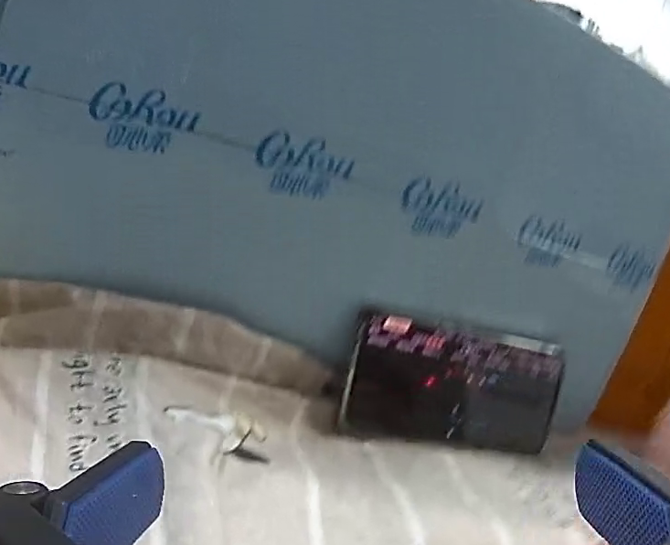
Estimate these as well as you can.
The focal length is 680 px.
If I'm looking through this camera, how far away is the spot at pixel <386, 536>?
282 mm.
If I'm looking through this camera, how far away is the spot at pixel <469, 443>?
416 mm.
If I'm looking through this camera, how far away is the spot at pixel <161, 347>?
336 mm.
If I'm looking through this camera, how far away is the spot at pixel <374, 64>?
345 mm.
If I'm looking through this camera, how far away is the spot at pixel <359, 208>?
370 mm.
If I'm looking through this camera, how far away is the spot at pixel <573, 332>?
462 mm.
